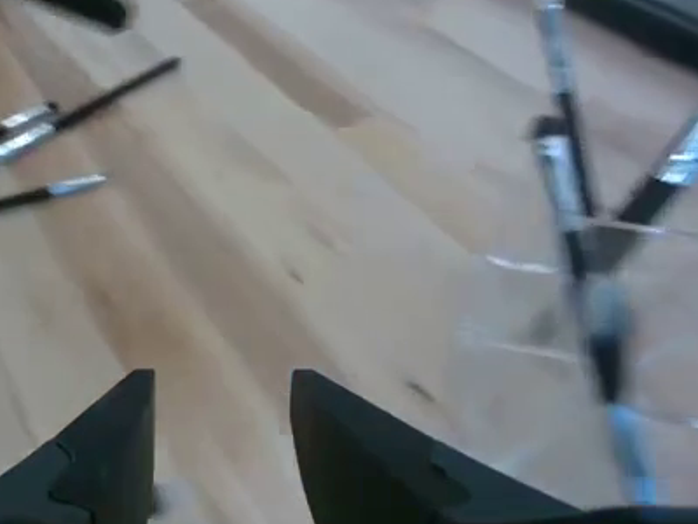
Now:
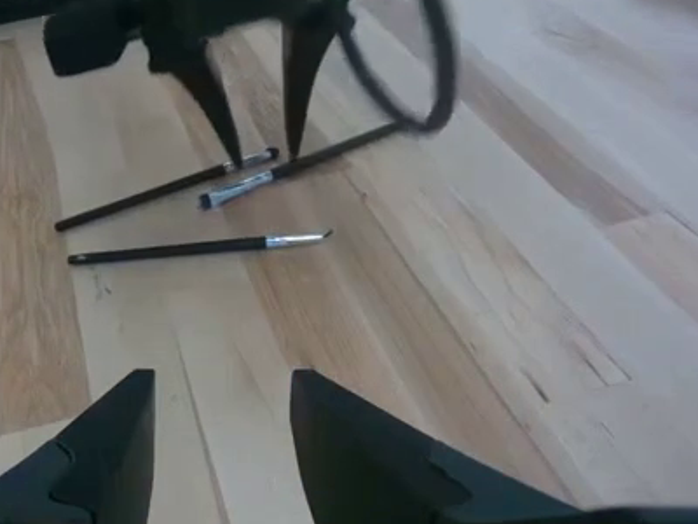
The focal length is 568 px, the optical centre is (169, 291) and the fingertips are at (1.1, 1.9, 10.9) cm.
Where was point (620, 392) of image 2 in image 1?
[346, 259]
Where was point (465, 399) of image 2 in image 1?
[237, 295]
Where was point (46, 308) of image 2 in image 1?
out of view
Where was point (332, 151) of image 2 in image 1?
[106, 96]
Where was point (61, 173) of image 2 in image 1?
out of view
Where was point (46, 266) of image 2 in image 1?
out of view
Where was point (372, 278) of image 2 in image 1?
[153, 209]
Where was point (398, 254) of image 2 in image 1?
[174, 183]
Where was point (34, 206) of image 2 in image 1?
out of view
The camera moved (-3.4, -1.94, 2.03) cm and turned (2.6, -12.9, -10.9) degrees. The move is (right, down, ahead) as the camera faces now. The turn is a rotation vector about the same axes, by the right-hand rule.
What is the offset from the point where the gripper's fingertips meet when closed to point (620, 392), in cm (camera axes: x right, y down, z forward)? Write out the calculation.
Match in image 1: (346, 259)
Lens distortion: small
With the camera's turn undone = (346, 259) rotated by (-2.6, 12.9, 10.9) degrees = (500, 333)
Parallax in x = 500 − 620 = -120 px
Pixels from centre = 500 − 169 = 331 px
Depth = (focal length × move right − pixels from centre × move ahead) / parallax = (568 × (-3.4) − 331 × 2.03) / (-120) = (-1931.2 − 671.93) / (-120) = -2603.13 / (-120) = 21.7 cm
Right of the camera ≈ 17.5 cm
Down from the camera ≈ 3.9 cm
Offset = (right, down, depth) − fingertips = (17.5, 3.9, 21.7) − (1.1, 1.9, 10.9) = (16.4, 2.0, 10.8) cm
Would closing now pinch that exact spot? no
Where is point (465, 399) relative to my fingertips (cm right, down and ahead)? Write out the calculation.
Match in image 1: (237, 295)
Lens distortion: small
With the camera's turn undone = (237, 295) rotated by (-2.6, 12.9, 10.9) degrees = (367, 348)
Parallax in x = 367 − 465 = -98 px
Pixels from centre = 367 − 169 = 198 px
Depth = (focal length × move right − pixels from centre × move ahead) / parallax = (568 × (-3.4) − 198 × 2.03) / (-98) = (-1931.2 − 401.94) / (-98) = -2333.14 / (-98) = 23.8 cm
Right of the camera = (x − centre x) × depth / focal length = (465 − 169) × 23.8 / 568 = 12.4 cm
Down from the camera = (y − centre y) × depth / focal length = (399 − 291) × 23.8 / 568 = 4.5 cm
Offset = (right, down, depth) − fingertips = (12.4, 4.5, 23.8) − (1.1, 1.9, 10.9) = (11.3, 2.6, 12.9) cm
Would closing now pinch that exact spot? no
